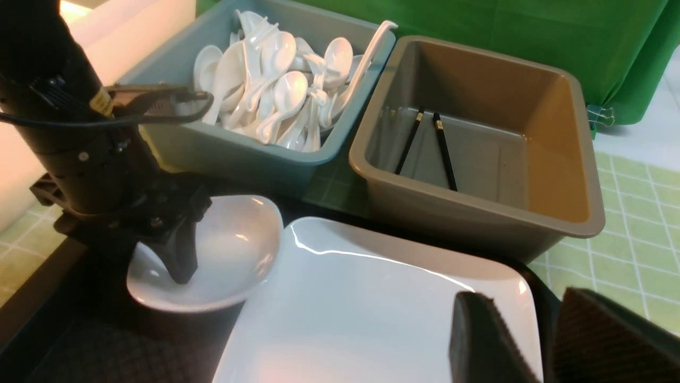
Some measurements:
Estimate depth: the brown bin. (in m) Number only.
0.558
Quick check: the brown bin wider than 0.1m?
yes
